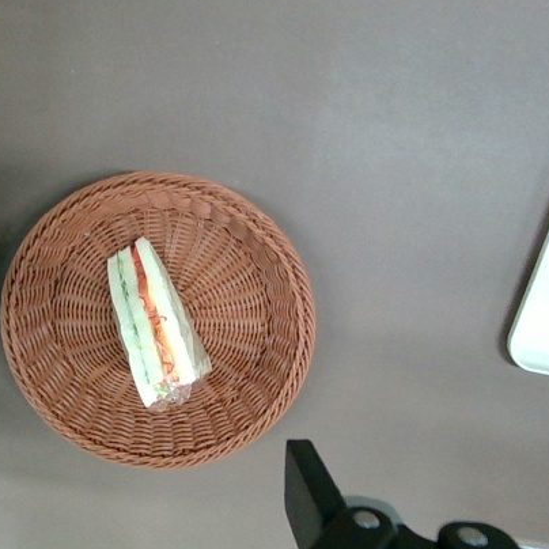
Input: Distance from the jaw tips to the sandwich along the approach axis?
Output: Around 11.1 inches forward.
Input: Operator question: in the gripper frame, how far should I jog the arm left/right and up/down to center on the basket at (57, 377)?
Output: In gripper coordinates, pointing the fingers straight at the basket at (57, 377) calls for a shift of 5.3 inches to the left and 4.4 inches down.
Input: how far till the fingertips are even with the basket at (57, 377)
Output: 14.1 inches from the fingertips.
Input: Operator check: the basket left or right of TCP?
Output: Easy: left.
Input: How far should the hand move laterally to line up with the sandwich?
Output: 1.1 inches to the left to line up with the sandwich.
